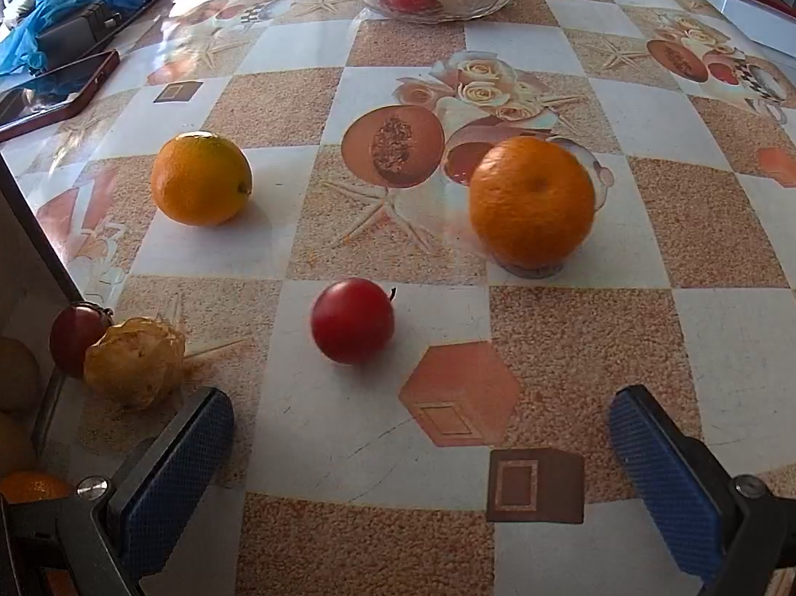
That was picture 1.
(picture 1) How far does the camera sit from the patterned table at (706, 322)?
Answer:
approximately 12.5 cm
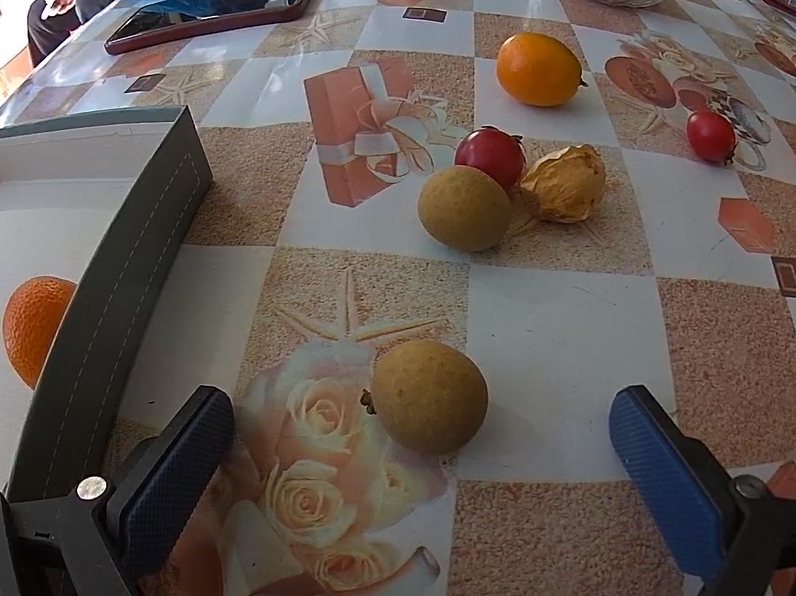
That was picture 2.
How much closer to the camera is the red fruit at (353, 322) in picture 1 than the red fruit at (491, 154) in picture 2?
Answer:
3.5 cm
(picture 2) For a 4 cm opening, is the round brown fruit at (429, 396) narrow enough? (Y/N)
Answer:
Y
